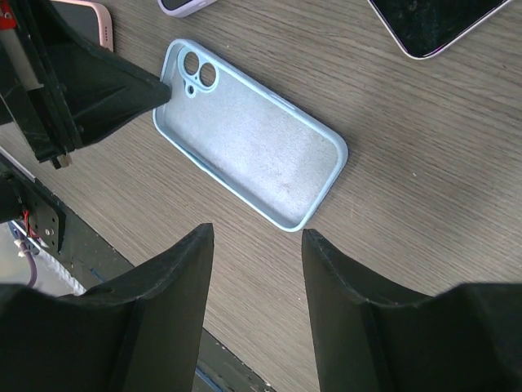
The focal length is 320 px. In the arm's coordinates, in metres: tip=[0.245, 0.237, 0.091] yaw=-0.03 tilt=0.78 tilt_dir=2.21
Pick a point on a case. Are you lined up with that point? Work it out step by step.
Case: pixel (262, 147)
Going straight down, the gripper lands at: (315, 197)
Offset right in the picture: about -0.041 m
Offset up in the picture: about 0.029 m
Picture right, in the arm's axes = (cos(yaw), sin(yaw)) = (cos(-0.03), sin(-0.03)) = (1.000, -0.030)
Picture up, in the arm's axes = (-sin(yaw), cos(yaw)) = (0.030, 1.000)
Move = offset right * picture right + offset up * picture up = -0.041 * (1.000, -0.030) + 0.029 * (0.030, 1.000) = (-0.040, 0.030) m
Goal = tip + move = (0.245, 0.237) + (-0.040, 0.030) = (0.205, 0.267) m
Distance to move = sqrt((-0.040)^2 + 0.030^2) = 0.050 m
Lined up (within 0.02 m)? 0.050 >= 0.02, so no
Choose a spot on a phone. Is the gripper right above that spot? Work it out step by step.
Phone: pixel (425, 26)
Going straight down, the gripper lands at: (315, 197)
Offset right in the picture: about 0.053 m
Offset up in the picture: about 0.095 m
Picture right, in the arm's axes = (cos(yaw), sin(yaw)) = (cos(-0.03), sin(-0.03)) = (1.000, -0.030)
Picture up, in the arm's axes = (-sin(yaw), cos(yaw)) = (0.030, 1.000)
Move = offset right * picture right + offset up * picture up = 0.053 * (1.000, -0.030) + 0.095 * (0.030, 1.000) = (0.056, 0.093) m
Goal = tip + move = (0.245, 0.237) + (0.056, 0.093) = (0.301, 0.330) m
Distance to move = sqrt(0.056^2 + 0.093^2) = 0.109 m
Lined up (within 0.02 m)? 0.109 >= 0.02, so no
